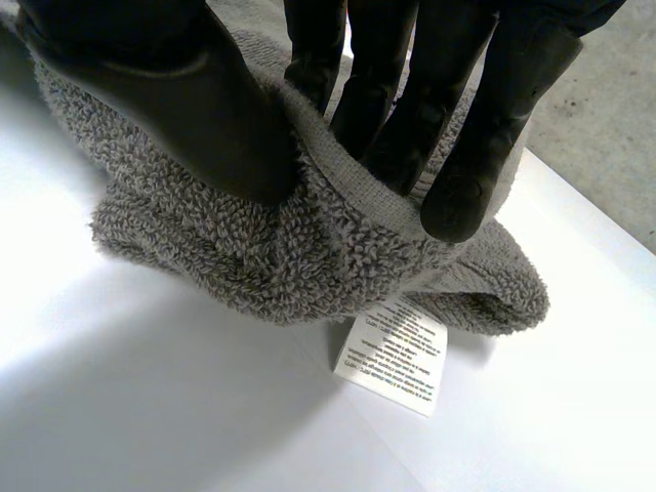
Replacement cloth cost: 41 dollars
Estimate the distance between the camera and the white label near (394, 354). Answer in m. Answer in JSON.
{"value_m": 0.173}

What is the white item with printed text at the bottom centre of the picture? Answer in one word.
Label

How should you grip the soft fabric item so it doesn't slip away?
Pinch a thick fold of the fabric firmly between your fingers and thumb.

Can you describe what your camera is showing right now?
Black gripper fingers are at a grey terry-cloth fabric with a white printed tag, over a white surface.

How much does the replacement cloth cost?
41 dollars

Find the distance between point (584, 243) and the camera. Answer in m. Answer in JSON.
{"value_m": 0.410}

